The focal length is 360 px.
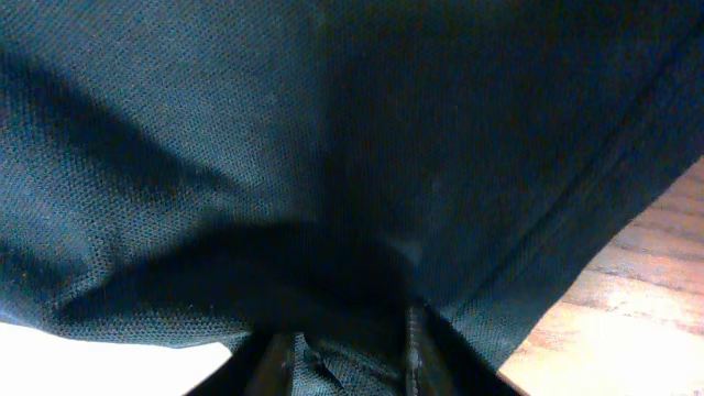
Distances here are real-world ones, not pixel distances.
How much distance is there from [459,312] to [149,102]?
0.093 m

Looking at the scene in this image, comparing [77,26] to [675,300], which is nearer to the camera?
[77,26]

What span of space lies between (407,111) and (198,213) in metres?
0.056

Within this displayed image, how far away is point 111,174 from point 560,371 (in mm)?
139

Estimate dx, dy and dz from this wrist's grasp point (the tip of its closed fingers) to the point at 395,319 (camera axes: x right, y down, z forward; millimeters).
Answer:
(13, -1, 2)

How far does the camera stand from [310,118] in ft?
0.259

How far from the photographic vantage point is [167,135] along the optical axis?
81 mm

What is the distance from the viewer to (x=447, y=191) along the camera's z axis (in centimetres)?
8.4

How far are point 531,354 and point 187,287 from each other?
0.336 ft

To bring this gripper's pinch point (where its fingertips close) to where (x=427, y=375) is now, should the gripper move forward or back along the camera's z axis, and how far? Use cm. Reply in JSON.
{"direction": "back", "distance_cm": 2.0}

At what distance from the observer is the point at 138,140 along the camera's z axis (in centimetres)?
8.1

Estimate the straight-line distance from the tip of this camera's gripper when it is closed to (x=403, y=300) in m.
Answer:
0.016

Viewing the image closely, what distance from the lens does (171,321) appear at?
0.274 ft

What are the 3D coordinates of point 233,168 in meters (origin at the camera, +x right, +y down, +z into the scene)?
(-0.027, -0.007, 0.084)

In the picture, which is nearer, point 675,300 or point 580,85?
point 580,85

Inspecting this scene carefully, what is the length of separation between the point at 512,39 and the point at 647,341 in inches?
3.92

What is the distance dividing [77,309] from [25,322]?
14 millimetres

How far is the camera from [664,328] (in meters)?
0.103

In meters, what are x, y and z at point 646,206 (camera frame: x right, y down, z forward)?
(0.071, 0.002, 0.084)

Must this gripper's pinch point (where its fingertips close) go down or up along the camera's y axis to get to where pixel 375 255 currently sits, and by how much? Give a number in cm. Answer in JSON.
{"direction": "up", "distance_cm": 2.0}

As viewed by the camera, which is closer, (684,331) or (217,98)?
(217,98)

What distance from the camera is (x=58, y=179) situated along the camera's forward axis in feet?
0.254

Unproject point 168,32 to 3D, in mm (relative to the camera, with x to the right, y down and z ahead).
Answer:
(-36, -33, 71)

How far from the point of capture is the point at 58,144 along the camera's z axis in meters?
0.076

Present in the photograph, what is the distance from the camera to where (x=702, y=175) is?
0.081m
